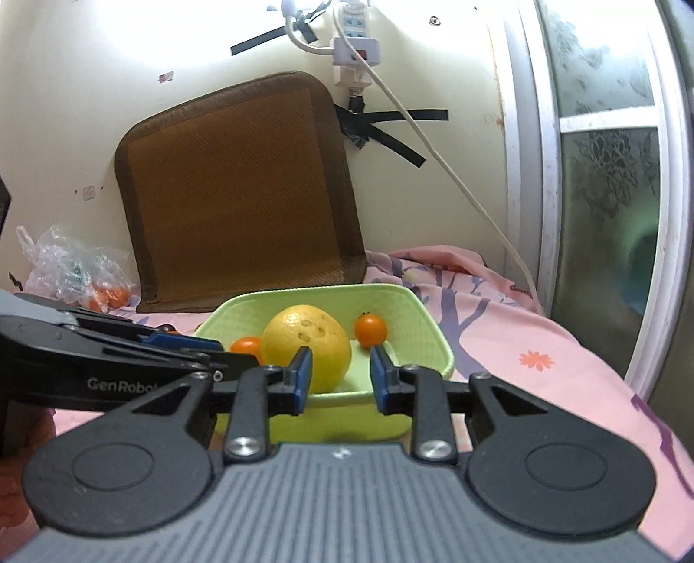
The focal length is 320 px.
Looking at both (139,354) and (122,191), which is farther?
(122,191)

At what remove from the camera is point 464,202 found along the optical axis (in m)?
0.470

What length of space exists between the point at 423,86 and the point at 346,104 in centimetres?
12.4

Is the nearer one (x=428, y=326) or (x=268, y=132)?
(x=428, y=326)

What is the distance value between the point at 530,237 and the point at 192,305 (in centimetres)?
52.1

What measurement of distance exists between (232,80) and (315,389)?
0.452 meters

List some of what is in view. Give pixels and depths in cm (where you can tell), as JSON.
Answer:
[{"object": "basket", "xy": [427, 323], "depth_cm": 21.5}, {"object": "yellow citrus", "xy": [308, 342]}]

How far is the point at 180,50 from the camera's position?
388 millimetres

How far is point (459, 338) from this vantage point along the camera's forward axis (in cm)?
27.9

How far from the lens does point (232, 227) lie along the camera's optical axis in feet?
1.482

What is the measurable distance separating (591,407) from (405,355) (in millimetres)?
151

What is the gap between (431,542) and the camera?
3.2 centimetres

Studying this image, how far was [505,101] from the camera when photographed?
0.407 meters

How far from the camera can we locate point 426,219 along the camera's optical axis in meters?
0.475

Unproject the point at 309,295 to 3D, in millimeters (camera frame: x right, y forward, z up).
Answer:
(-28, 300, -17)

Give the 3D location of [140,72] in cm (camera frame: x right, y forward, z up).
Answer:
(-34.0, 39.3, 35.1)

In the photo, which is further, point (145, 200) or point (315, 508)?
point (145, 200)

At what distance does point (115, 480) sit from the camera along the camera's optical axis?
3.6 centimetres
